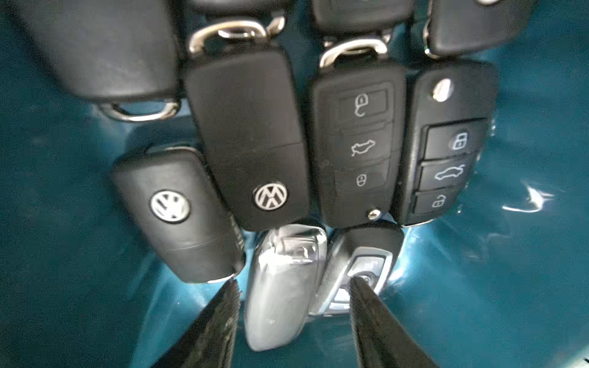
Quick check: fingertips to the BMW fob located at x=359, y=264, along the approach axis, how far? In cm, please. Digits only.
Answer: 0.7
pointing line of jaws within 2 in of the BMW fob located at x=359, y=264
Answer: Yes
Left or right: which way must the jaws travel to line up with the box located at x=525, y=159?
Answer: right
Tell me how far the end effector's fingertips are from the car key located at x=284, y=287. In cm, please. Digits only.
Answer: 0.7
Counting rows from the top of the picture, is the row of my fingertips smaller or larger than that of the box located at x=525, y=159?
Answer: Larger
